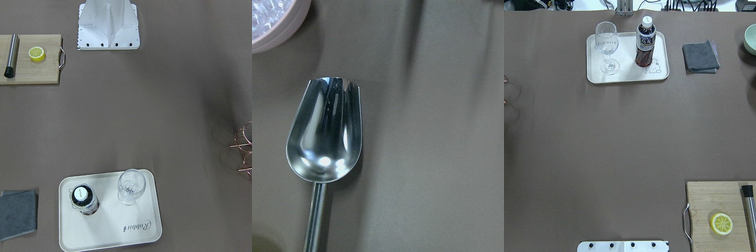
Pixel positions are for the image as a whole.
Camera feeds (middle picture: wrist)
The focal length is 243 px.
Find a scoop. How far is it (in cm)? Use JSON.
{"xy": [325, 129], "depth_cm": 33.6}
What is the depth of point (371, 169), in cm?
36.3
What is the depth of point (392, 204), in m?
0.365
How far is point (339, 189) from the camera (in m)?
0.362
